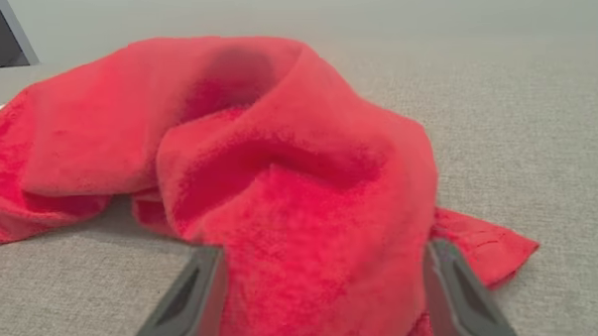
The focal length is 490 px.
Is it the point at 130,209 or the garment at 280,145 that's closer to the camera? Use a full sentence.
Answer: Between the point at 130,209 and the garment at 280,145, the one that comes first in depth is the garment at 280,145.
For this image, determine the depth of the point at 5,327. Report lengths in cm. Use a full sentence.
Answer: In this image, the depth of the point at 5,327 is roughly 19.6 cm.
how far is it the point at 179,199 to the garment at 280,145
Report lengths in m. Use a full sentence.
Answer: The point at 179,199 and the garment at 280,145 are 0.034 m apart.
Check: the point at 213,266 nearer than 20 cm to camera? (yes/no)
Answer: yes
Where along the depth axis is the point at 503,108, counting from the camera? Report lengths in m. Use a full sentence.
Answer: The distance between the lens and the point at 503,108 is 0.264 m.
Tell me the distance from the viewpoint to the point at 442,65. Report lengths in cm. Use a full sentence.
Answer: The camera sees the point at 442,65 at a depth of 32.7 cm.
